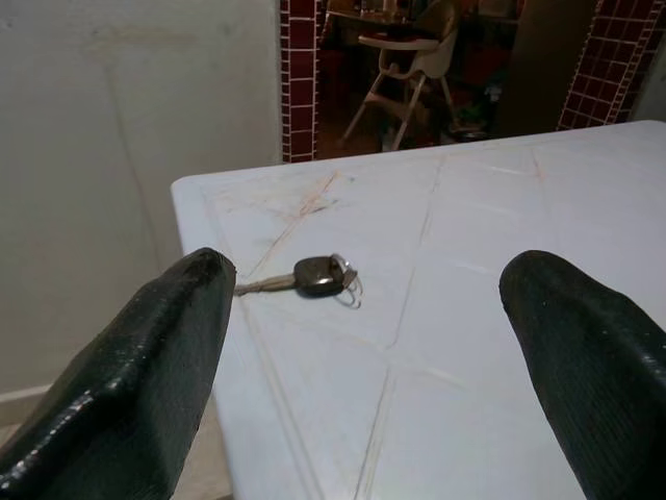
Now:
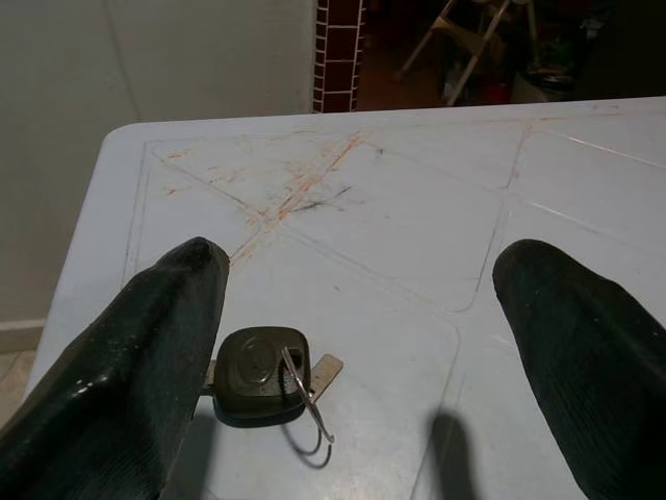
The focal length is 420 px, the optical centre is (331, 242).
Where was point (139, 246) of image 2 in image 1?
[225, 236]
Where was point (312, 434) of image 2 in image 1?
[349, 298]
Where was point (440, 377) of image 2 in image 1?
[408, 273]
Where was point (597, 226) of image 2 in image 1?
[486, 206]
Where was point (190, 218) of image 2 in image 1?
[248, 221]
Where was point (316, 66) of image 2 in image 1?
[284, 136]
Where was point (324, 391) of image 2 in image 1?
[350, 283]
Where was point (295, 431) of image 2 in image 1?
[341, 297]
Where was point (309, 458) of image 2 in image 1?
[351, 306]
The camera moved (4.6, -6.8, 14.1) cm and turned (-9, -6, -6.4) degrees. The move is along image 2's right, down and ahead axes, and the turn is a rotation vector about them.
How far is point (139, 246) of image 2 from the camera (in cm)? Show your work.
Same point in image 1: (225, 236)
Lens distortion: small
Corrected for the turn = (225, 236) rotated by (9, 6, 6.4) degrees = (274, 161)
Disparity in x = 274 - 139 = 135 px
Pixels from centre = 274 - 331 = -57 px
Depth = (focal length * move right - pixels from centre * move ahead) / disparity = (420 * 4.6 - (-57) * 14.1) / 135 = (1932 - (-803.7)) / 135 = 2735.7 / 135 = 20.3 cm
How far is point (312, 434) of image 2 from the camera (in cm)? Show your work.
Same point in image 1: (349, 298)
Lens distortion: small
Corrected for the turn = (349, 298) rotated by (9, 6, 6.4) degrees = (390, 236)
Disparity in y = 236 - 434 = -198 px
Pixels from centre = 236 - 242 = -6 px
Depth = (focal length * move down - pixels from centre * move ahead) / disparity = (420 * (-6.8) - (-6) * 14.1) / (-198) = (-2856 - (-84.6)) / (-198) = -2771.4 / (-198) = 14.0 cm
